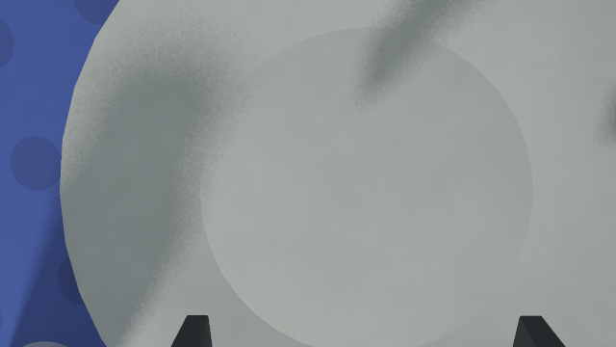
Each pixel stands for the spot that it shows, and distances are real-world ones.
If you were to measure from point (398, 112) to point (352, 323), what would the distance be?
83 mm

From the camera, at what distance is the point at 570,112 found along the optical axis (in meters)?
0.16

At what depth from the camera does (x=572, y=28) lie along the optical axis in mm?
154

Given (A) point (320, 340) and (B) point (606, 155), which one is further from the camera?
(A) point (320, 340)

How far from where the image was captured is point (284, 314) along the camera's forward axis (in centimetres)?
18.3

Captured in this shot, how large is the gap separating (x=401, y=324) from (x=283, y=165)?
77 millimetres

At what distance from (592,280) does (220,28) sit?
0.16 meters

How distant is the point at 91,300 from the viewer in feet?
0.56

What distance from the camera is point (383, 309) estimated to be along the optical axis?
0.590 ft

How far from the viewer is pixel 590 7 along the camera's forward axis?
15.0 centimetres

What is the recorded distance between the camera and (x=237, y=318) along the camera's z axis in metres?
0.18

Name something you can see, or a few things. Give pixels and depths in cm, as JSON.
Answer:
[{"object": "plate", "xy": [346, 172], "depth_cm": 17.5}]

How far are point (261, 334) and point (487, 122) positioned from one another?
0.12 metres

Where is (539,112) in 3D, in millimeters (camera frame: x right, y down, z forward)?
(83, -22, 165)

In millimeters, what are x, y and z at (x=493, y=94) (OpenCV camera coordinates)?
(67, -28, 168)

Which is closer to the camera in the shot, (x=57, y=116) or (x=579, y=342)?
(x=579, y=342)

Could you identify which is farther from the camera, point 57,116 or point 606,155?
point 57,116

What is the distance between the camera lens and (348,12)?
0.547 feet
